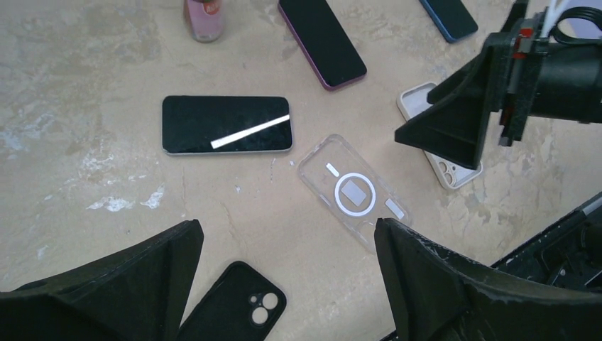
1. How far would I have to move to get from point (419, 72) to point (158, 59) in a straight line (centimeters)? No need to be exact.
around 36 centimeters
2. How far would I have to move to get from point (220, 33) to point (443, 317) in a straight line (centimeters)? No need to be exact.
around 39 centimeters
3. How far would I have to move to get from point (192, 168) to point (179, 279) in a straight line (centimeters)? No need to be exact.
around 23 centimeters
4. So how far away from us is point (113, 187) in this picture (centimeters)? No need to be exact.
around 31 centimeters
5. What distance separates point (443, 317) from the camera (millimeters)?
around 81 millimeters
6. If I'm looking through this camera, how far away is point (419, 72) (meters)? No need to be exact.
around 0.45 meters
